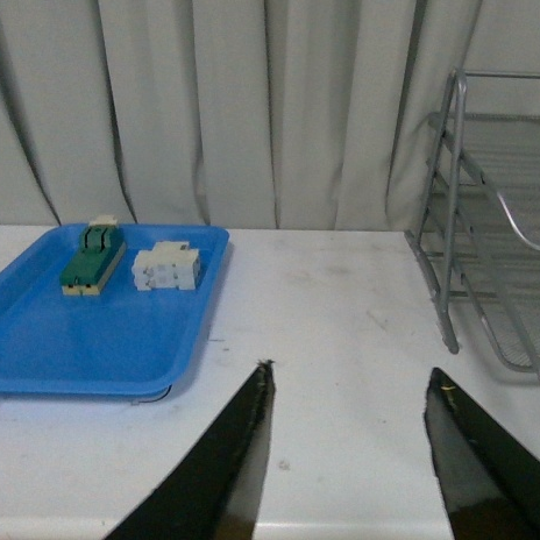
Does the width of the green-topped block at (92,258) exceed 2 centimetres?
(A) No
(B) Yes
B
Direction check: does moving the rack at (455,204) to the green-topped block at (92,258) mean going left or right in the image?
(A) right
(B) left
B
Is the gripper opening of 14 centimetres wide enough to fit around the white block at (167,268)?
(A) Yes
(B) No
A
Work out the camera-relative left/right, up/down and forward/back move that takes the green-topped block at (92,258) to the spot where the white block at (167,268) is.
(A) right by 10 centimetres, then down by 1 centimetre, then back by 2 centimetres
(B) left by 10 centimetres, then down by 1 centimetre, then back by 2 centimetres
A
